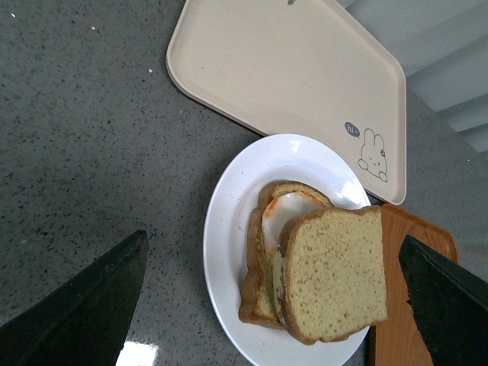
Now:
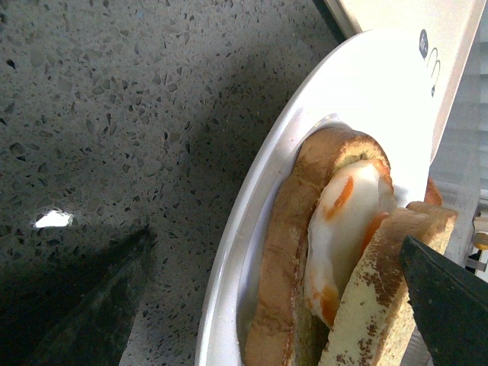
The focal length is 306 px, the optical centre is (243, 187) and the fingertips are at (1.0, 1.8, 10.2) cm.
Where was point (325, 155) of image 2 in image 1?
[267, 193]
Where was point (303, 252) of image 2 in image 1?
[261, 235]
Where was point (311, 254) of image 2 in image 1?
[265, 236]
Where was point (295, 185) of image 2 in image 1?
[256, 209]
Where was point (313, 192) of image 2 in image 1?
[262, 210]
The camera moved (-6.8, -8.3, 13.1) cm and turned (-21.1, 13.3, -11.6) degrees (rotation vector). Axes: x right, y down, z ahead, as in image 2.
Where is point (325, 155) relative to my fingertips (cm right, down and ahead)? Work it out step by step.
Same point in image 1: (267, 193)
Lens distortion: small
Corrected for the turn = (267, 193) rotated by (21.1, -13.3, 11.6) degrees = (205, 73)
Disparity in x = 205 - 325 = -120 px
Pixels from centre = 205 - 243 = -38 px
Depth = (focal length * move right - pixels from centre * move ahead) / disparity = (306 * (-6.8) - (-38) * 13.1) / (-120) = (-2080.8 - (-497.8)) / (-120) = -1583 / (-120) = 13.2 cm
Right of the camera = (x - centre x) * depth / focal length = (325 - 243) * 13.2 / 306 = 3.5 cm
Down from the camera = (y - centre y) * depth / focal length = (155 - 187) * 13.2 / 306 = -1.4 cm
Offset = (right, down, depth) - fingertips = (3.5, -1.4, 13.2) - (1.0, 1.8, 10.2) = (2.5, -3.2, 3.0) cm
Between the fingers? no
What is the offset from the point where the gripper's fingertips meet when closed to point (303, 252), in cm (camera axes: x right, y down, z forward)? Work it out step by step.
Same point in image 1: (261, 235)
Lens distortion: small
Corrected for the turn = (261, 235) rotated by (21.1, -13.3, 11.6) degrees = (190, 116)
Disparity in y = 116 - 252 = -136 px
Pixels from centre = 116 - 187 = -71 px
Depth = (focal length * move down - pixels from centre * move ahead) / disparity = (306 * (-8.3) - (-71) * 13.1) / (-136) = (-2539.8 - (-930.1)) / (-136) = -1609.7 / (-136) = 11.8 cm
Right of the camera = (x - centre x) * depth / focal length = (303 - 243) * 11.8 / 306 = 2.3 cm
Down from the camera = (y - centre y) * depth / focal length = (252 - 187) * 11.8 / 306 = 2.5 cm
Offset = (right, down, depth) - fingertips = (2.3, 2.5, 11.8) - (1.0, 1.8, 10.2) = (1.3, 0.7, 1.6) cm
Between the fingers? maybe
